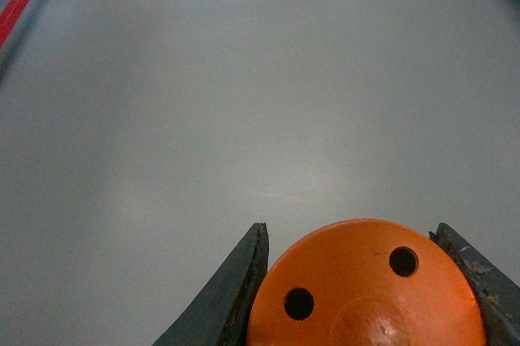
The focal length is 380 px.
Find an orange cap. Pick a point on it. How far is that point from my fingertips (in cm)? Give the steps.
Where the fingertips would meet: pixel (344, 238), depth ≈ 10.1 cm
Orange cap: pixel (367, 306), depth ≈ 7.2 cm
Forward = object depth − fingertip depth = 7.2 − 10.1 = -2.9 cm
Right of the fingertips ≈ 0.2 cm
Down from the fingertips ≈ 0.6 cm
Distance = √(forward² + right² + down²) = √((-2.9)² + 0.2² + 0.6²) = 3.0 cm
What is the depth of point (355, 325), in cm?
7.0
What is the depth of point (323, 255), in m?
0.078
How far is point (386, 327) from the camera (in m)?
0.070
